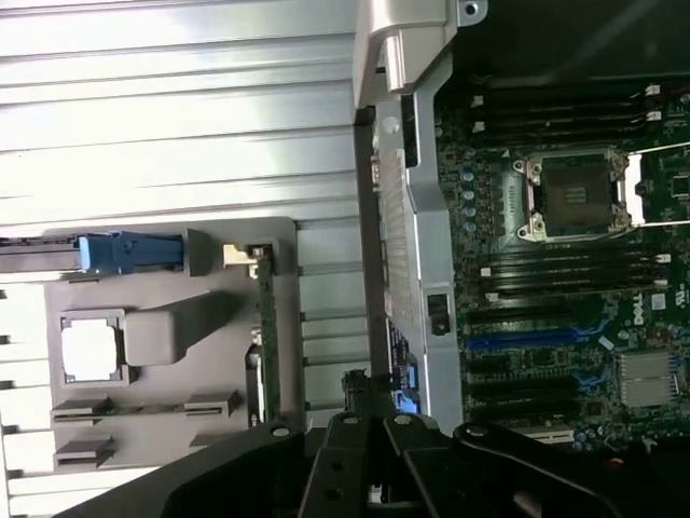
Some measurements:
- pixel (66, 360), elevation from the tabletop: 2.7 centimeters
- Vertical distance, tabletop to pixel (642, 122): 2.0 centimeters
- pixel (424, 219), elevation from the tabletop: 16.7 centimeters
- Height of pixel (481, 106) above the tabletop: 2.2 centimeters
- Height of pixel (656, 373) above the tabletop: 1.7 centimeters
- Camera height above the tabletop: 37.0 centimeters
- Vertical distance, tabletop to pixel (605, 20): 11.2 centimeters
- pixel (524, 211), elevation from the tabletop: 1.6 centimeters
